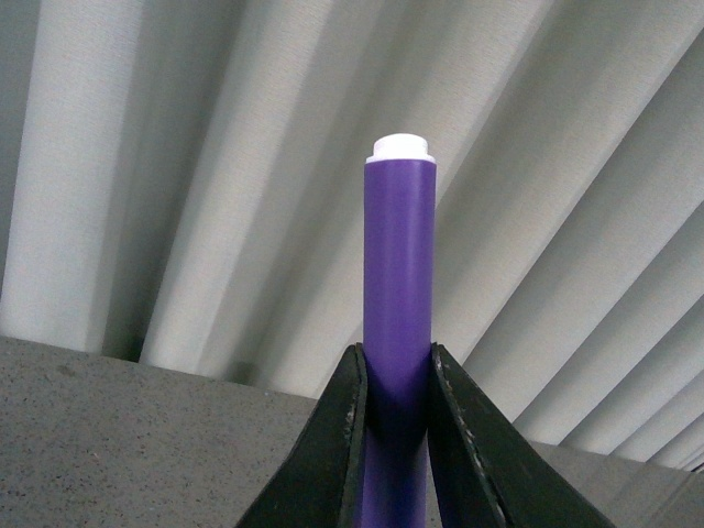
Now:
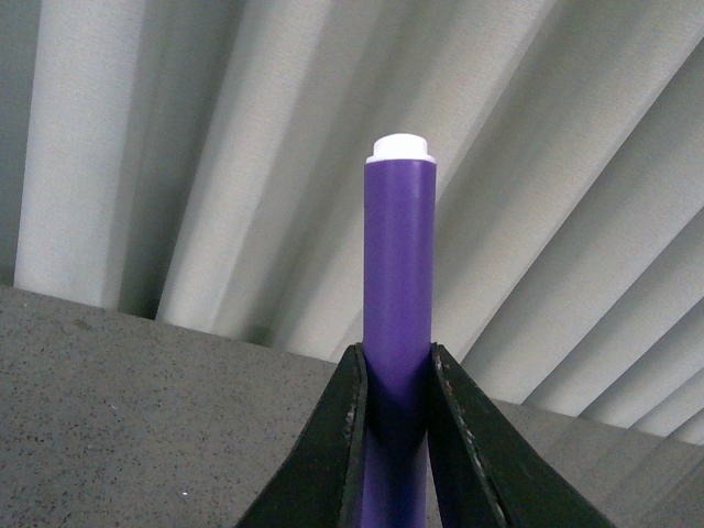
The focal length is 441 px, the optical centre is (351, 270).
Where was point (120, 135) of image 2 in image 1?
[106, 190]
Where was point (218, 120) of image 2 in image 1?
[202, 171]
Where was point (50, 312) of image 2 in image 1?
[33, 359]
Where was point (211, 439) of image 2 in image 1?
[194, 485]
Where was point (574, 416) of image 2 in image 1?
[556, 444]
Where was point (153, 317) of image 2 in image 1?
[137, 359]
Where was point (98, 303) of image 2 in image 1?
[82, 347]
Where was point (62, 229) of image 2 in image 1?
[47, 277]
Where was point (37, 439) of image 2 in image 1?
[19, 493]
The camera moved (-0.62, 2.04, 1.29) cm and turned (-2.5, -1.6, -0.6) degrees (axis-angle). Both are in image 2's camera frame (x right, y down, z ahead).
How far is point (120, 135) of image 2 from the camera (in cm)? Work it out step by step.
Match in image 1: (106, 190)
Lens distortion: small
Corrected for the turn = (106, 190) rotated by (2.5, 1.6, 0.6) degrees = (121, 169)
Parallax in y = 169 − 135 = 34 px
Pixels from centre = 169 − 270 = -101 px
Depth = (focal length × move down − pixels from centre × move ahead) / parallax = (441 × 2.04 − (-101) × 1.29) / 34 = (899.64 − (-130.29)) / 34 = 1029.93 / 34 = 30.3 cm
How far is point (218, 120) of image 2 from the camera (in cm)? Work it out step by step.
Match in image 1: (202, 171)
Lens distortion: small
Corrected for the turn = (202, 171) rotated by (2.5, 1.6, 0.6) degrees = (215, 150)
Parallax in y = 150 − 120 = 30 px
Pixels from centre = 150 − 270 = -120 px
Depth = (focal length × move down − pixels from centre × move ahead) / parallax = (441 × 2.04 − (-120) × 1.29) / 30 = (899.64 − (-154.8)) / 30 = 1054.44 / 30 = 35.1 cm
